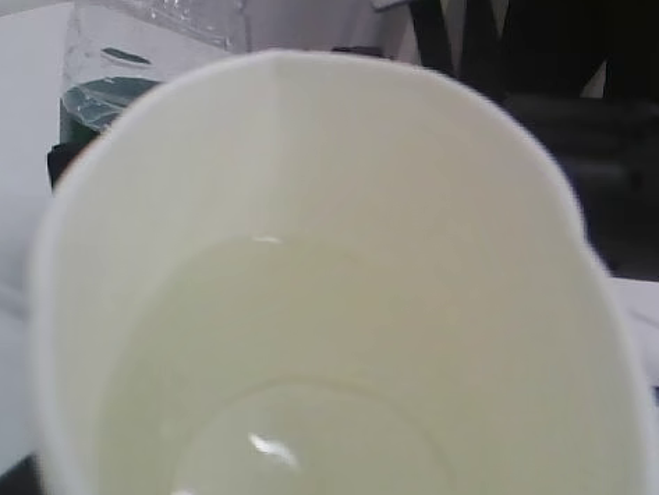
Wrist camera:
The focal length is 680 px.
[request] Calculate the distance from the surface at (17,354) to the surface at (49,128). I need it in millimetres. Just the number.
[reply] 170
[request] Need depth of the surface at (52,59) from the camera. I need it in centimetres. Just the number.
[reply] 43.3
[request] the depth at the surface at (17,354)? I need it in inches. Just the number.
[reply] 9.0
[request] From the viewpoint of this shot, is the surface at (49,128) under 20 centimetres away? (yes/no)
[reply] no
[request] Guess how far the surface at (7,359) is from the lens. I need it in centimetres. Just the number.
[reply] 22.5
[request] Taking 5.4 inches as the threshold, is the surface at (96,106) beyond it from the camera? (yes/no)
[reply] yes
